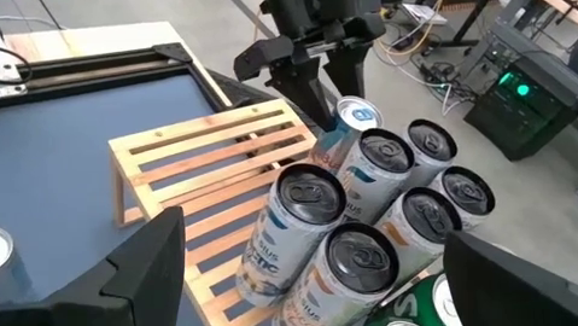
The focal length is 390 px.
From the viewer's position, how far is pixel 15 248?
0.38 meters

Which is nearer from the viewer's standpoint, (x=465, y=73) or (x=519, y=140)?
(x=519, y=140)

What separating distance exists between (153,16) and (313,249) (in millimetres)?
2366

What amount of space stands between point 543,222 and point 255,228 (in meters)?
2.36

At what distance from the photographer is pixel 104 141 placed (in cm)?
64.2

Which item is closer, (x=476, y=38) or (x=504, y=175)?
(x=504, y=175)

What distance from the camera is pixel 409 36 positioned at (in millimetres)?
3095

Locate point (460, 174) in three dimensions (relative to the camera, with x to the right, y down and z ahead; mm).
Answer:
(158, 11, 351)

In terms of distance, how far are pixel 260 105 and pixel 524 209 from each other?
7.061 feet

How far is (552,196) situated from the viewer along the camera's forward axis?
92.03 inches

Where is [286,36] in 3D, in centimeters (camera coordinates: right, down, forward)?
(-0.2, -11.5, 36.2)

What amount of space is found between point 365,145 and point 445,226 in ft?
0.31

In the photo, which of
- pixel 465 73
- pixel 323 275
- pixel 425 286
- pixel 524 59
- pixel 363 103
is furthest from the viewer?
pixel 465 73

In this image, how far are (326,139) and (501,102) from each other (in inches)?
98.61

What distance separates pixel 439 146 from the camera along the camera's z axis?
36.9 cm

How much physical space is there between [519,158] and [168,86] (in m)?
2.45

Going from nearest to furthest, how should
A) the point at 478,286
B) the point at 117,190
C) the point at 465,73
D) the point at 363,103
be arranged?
the point at 478,286, the point at 363,103, the point at 117,190, the point at 465,73

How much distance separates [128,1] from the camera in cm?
233.3

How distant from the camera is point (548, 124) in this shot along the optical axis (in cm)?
230.3

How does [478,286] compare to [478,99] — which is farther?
[478,99]

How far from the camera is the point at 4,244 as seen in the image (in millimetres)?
373

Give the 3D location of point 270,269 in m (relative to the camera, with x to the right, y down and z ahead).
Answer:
(-0.015, 0.088, 0.317)

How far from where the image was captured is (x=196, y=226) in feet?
1.35
